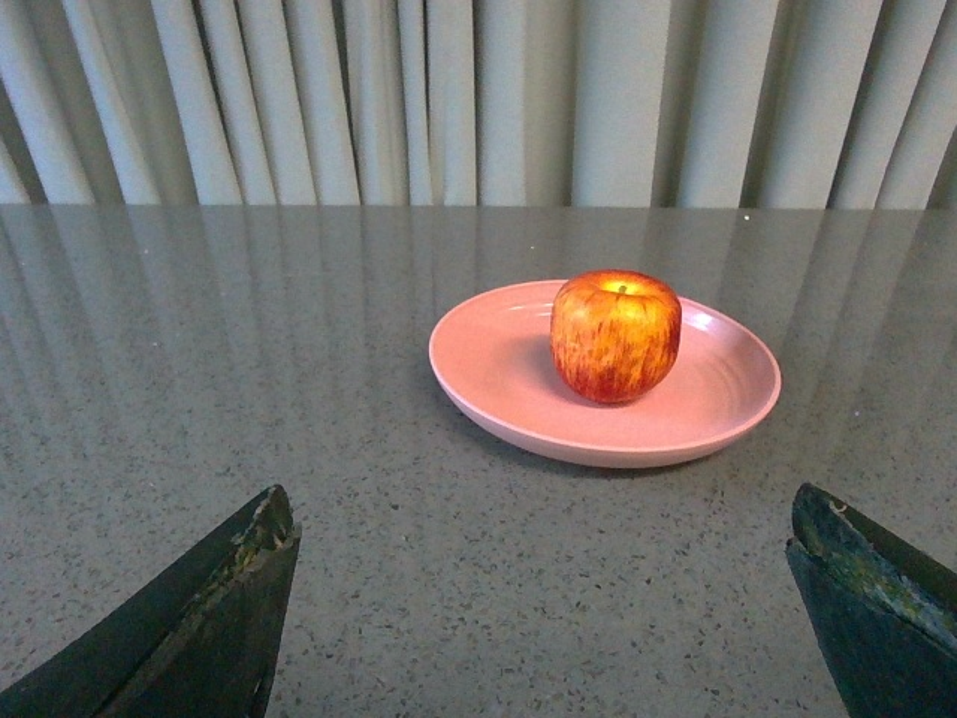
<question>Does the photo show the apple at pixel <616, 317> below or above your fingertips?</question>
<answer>above</answer>
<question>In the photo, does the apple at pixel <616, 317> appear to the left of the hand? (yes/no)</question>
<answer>no</answer>
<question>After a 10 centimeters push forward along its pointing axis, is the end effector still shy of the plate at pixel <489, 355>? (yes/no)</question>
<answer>yes</answer>
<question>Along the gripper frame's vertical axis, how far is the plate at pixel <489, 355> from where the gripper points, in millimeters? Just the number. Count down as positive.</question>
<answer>110</answer>
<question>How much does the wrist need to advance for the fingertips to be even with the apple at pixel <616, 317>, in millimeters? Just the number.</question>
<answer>187</answer>
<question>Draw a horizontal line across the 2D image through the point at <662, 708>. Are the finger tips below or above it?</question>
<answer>above</answer>
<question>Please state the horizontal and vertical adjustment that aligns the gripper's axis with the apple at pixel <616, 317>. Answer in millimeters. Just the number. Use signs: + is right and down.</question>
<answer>59, 55</answer>
